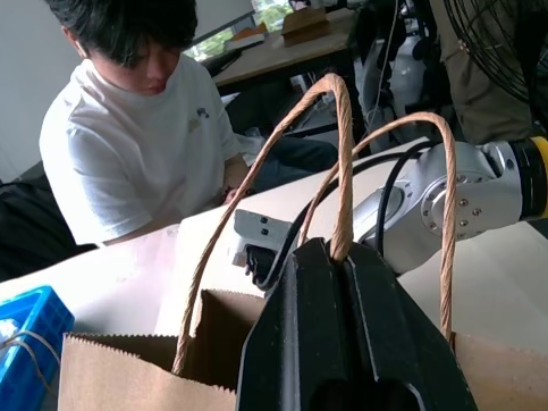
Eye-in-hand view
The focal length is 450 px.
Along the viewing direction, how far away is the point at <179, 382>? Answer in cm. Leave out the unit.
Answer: 13.3
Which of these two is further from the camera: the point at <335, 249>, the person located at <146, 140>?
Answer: person located at <146, 140>
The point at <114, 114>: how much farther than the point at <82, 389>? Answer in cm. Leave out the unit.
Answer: 71.0
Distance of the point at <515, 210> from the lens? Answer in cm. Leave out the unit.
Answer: 27.0
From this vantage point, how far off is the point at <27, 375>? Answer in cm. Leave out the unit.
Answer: 41.7
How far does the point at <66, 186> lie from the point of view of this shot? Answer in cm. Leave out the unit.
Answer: 85.2
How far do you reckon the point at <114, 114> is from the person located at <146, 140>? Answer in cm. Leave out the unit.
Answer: 7.8
